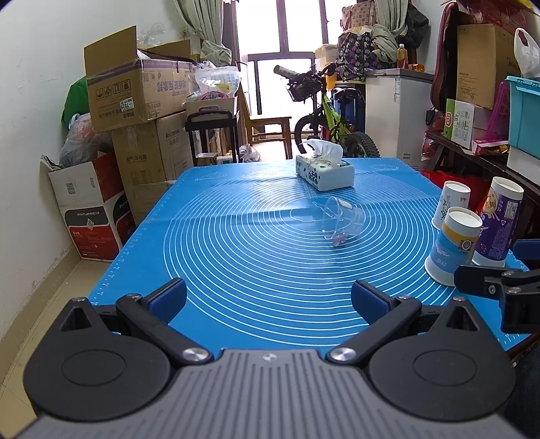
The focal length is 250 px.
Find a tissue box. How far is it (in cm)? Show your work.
Position in the image: (325, 176)
Edge pixels: (322, 191), (326, 159)
Span in the image = sqrt((326 - 322)^2 + (191 - 159)^2) = 32 px
Physical span ≈ 7.1 cm
Depth = focal length * physical span / span in the image = 250 * 7.1 / 32 = 55.5 cm
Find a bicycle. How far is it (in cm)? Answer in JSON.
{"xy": [304, 86], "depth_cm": 147.6}
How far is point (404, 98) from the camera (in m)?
1.236
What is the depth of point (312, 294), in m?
0.284
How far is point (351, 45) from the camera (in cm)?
170.0
